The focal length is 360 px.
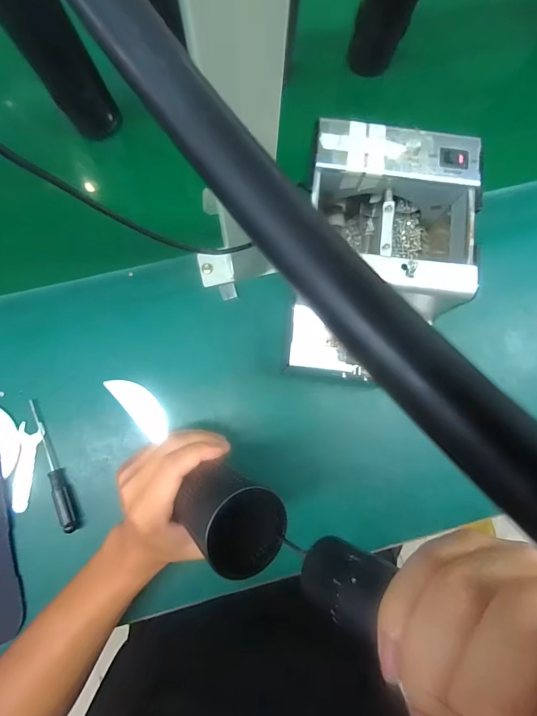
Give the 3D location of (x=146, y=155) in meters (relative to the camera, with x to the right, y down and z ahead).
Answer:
(-0.171, -0.282, 0.506)

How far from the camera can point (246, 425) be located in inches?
15.19

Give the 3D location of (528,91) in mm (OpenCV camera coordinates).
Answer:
(421, -432, 582)

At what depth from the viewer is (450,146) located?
26.8cm

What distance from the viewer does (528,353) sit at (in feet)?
1.36

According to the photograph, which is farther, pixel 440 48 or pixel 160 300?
pixel 440 48

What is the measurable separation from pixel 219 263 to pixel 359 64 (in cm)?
32.3

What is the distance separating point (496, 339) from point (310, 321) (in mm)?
251

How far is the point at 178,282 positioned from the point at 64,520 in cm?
25.7

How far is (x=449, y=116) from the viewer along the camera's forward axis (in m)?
0.63

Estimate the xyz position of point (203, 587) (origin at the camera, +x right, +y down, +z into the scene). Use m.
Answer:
(-0.063, 0.222, 0.357)

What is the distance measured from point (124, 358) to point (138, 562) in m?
0.20

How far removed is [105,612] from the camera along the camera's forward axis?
29.4 cm

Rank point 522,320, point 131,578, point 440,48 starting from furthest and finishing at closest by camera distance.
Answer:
point 440,48, point 522,320, point 131,578

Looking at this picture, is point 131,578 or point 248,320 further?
point 248,320

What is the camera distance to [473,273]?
0.26 m

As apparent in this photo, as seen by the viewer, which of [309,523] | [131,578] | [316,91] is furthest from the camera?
[316,91]

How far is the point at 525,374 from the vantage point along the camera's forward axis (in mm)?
412

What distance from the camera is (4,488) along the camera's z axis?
356 mm

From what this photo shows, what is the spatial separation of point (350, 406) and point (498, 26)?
622 mm

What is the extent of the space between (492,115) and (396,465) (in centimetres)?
62.6

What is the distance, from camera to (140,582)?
30.0 cm
